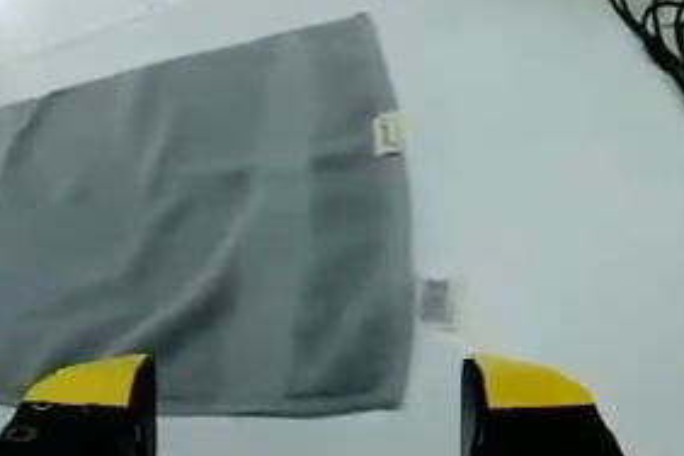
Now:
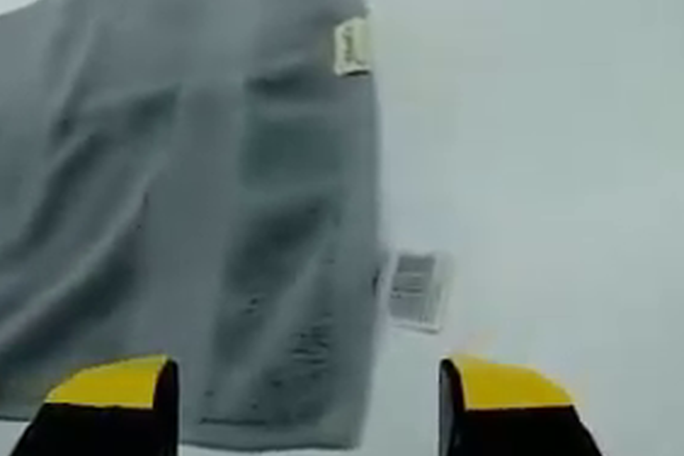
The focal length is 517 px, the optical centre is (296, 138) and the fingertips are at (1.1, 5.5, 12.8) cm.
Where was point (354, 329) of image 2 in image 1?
[397, 330]
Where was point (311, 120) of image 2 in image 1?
[360, 188]
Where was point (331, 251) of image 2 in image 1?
[380, 279]
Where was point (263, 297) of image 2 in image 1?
[330, 311]
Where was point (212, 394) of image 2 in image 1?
[292, 378]
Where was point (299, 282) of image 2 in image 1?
[357, 301]
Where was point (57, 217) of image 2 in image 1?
[157, 259]
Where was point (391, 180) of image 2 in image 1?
[420, 228]
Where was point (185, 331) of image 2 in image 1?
[271, 336]
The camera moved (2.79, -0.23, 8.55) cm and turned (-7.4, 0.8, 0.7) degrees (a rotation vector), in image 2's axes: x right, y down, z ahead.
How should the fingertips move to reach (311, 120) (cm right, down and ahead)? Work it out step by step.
Same point in image 1: (360, 188)
Lens distortion: small
With the camera's turn undone = (360, 188) rotated by (7.4, -0.8, -0.7) degrees = (353, 120)
Disparity in x = 353 − 311 = 42 px
Pixels from centre = 353 − 296 = 57 px
Depth = (focal length × move right − pixels from centre × move ahead) / disparity = (517 × 2.79 − 57 × 8.55) / 42 = (1442.43 − 487.35) / 42 = 955.08 / 42 = 22.7 cm
Right of the camera = (x − centre x) × depth / focal length = (311 − 296) × 22.7 / 517 = 0.7 cm
Down from the camera = (y − centre y) × depth / focal length = (120 − 138) × 22.7 / 517 = -0.8 cm
From the fingertips = (right, down, depth) − fingertips = (0.7, -0.8, 22.7) − (1.1, 5.5, 12.8) = (-0.4, -6.3, 9.9) cm
Is that point where the fingertips would close? no
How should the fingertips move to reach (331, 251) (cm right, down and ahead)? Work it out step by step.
Same point in image 1: (380, 279)
Lens distortion: too large to triangulate
Depth by eye ≈ 19.0 cm
Right of the camera = (x − centre x) × depth / focal length = (331 − 296) × 19.0 / 517 = 1.3 cm
Down from the camera = (y − centre y) × depth / focal length = (251 − 138) × 19.0 / 517 = 4.2 cm
From the fingertips = (right, down, depth) − fingertips = (1.3, 4.2, 19.0) − (1.1, 5.5, 12.8) = (0.2, -1.3, 6.2) cm
Is that point where the fingertips would close? no
